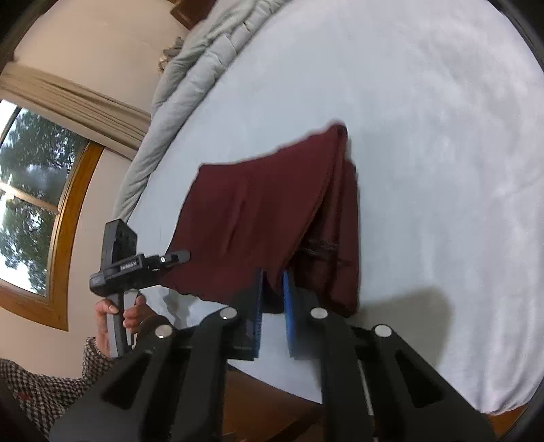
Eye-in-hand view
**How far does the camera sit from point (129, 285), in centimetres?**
25.5 centimetres.

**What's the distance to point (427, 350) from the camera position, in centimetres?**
11.7 centimetres.

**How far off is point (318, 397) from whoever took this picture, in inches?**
6.6 inches.

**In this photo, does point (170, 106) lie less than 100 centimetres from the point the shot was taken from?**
Yes.

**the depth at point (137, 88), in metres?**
1.199 metres.

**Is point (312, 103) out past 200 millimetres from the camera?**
Yes.

